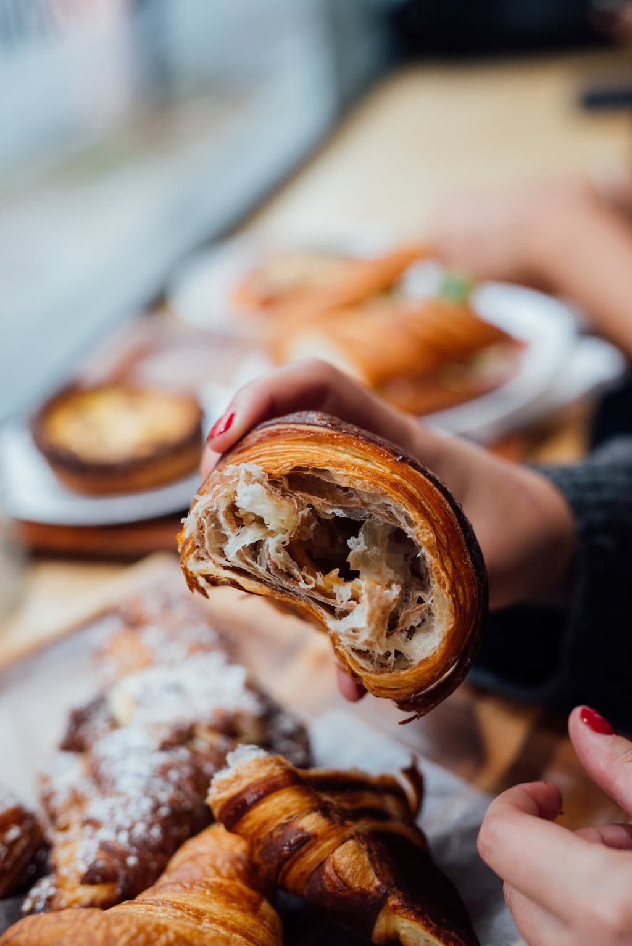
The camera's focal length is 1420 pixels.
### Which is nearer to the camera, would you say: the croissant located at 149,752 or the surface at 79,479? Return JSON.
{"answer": "croissant located at 149,752"}

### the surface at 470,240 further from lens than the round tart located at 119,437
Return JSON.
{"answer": true}

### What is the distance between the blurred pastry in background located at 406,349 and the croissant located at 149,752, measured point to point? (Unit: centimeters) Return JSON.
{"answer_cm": 34.8}

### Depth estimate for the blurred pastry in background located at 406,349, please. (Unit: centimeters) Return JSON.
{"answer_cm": 80.2}

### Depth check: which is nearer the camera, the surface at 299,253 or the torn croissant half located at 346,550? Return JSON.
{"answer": "torn croissant half located at 346,550"}

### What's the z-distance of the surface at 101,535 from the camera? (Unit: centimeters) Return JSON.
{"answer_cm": 71.9}

